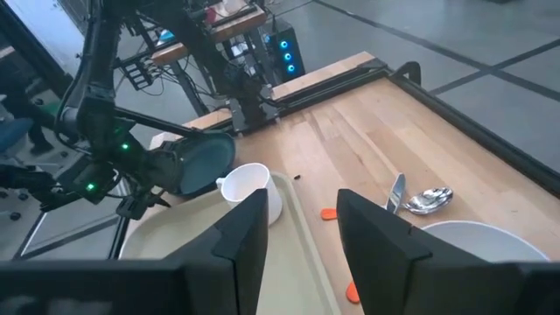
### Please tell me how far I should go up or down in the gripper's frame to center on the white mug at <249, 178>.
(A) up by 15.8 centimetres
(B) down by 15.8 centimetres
B

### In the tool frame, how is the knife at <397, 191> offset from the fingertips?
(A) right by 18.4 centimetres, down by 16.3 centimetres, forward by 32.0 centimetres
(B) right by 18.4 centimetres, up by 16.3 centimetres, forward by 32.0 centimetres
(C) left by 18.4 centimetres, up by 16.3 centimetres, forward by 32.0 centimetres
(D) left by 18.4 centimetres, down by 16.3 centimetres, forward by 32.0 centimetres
A

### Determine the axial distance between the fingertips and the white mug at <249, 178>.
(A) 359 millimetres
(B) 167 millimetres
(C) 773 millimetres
A

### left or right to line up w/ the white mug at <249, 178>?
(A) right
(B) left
B

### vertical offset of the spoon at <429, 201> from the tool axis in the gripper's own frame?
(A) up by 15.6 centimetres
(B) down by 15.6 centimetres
B

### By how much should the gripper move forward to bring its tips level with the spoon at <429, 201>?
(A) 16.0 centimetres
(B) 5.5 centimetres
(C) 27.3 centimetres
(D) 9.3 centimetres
C

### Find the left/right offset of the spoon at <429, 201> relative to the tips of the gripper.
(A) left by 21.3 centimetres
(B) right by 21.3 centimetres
B

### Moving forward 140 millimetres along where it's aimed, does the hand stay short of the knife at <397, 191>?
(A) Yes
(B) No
A

